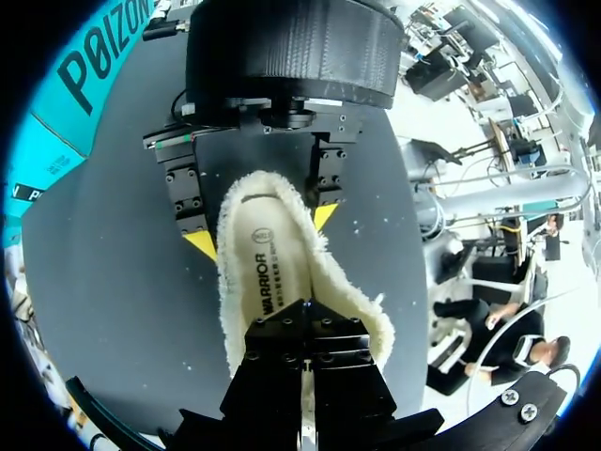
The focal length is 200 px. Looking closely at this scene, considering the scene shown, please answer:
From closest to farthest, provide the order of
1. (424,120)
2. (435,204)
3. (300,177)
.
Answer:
(300,177) → (435,204) → (424,120)

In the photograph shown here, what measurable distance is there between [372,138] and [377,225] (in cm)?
11.6

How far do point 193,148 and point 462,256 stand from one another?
1.08 m

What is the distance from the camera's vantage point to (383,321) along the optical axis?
101 millimetres

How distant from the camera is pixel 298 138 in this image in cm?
19.6

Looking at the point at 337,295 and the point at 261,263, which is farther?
the point at 261,263

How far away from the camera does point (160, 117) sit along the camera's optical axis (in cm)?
14.2

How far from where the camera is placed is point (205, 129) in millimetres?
87

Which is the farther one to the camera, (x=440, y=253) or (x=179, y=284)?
(x=440, y=253)

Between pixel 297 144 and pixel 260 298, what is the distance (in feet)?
0.51

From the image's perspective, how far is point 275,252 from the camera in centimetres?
15.5

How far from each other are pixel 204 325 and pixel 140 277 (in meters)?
0.08

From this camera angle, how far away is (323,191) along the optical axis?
5.75 inches

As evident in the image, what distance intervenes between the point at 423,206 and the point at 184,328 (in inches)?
41.46

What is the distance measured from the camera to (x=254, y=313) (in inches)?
5.67

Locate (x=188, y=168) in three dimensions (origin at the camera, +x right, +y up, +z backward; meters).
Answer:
(-0.067, 0.036, -0.095)

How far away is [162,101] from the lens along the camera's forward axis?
0.14m

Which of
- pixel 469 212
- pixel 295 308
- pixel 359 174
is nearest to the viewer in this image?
pixel 295 308

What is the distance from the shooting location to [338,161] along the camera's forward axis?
0.14 meters

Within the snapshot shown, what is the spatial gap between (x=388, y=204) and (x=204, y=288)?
0.23 metres

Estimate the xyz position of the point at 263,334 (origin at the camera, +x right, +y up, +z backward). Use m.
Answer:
(-0.017, -0.042, -0.072)

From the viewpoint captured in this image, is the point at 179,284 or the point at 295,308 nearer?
the point at 295,308

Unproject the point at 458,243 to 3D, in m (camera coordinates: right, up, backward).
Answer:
(0.825, -0.069, -0.842)
